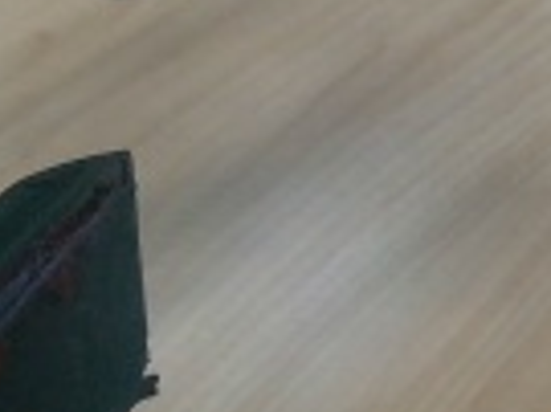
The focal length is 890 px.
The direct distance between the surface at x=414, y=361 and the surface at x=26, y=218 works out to 199 mm.
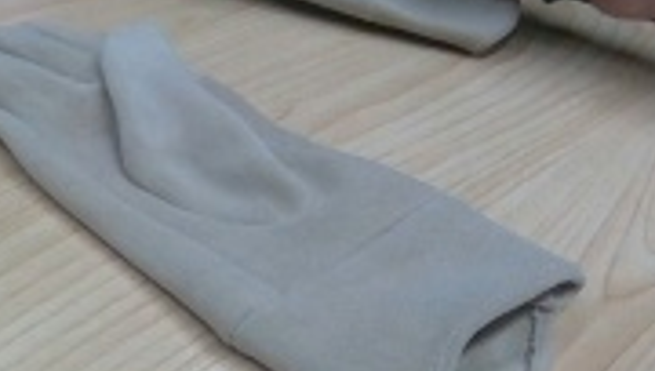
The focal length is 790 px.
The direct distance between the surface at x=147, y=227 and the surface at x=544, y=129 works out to 160 mm.
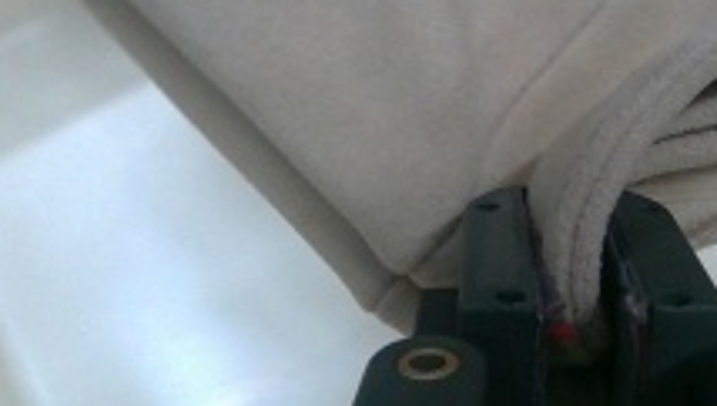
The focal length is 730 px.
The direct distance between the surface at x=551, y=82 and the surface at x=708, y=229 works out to 36 mm.
